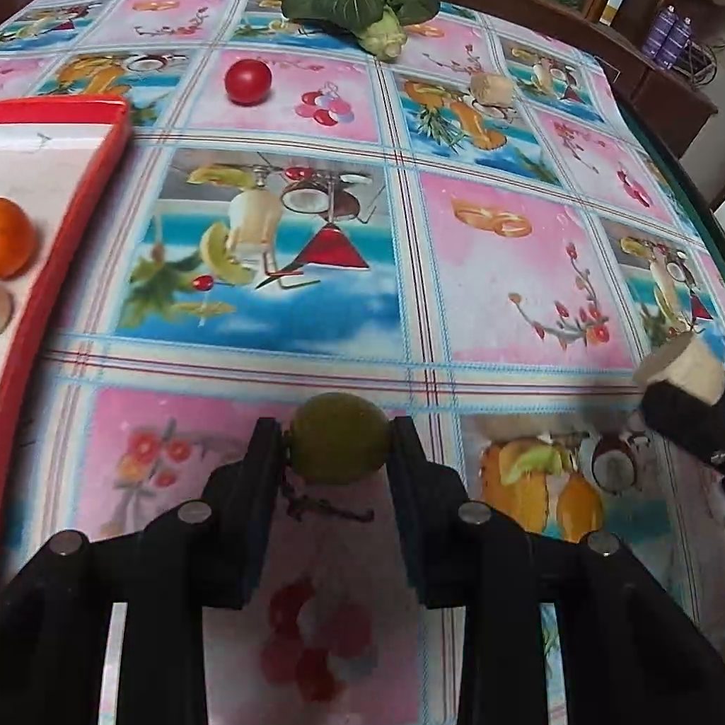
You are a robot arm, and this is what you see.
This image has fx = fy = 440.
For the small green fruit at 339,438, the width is 24 mm.
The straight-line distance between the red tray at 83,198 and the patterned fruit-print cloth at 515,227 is 227 mm.
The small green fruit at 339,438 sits 102 mm from the camera.
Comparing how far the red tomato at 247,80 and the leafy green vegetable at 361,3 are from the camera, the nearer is the red tomato.
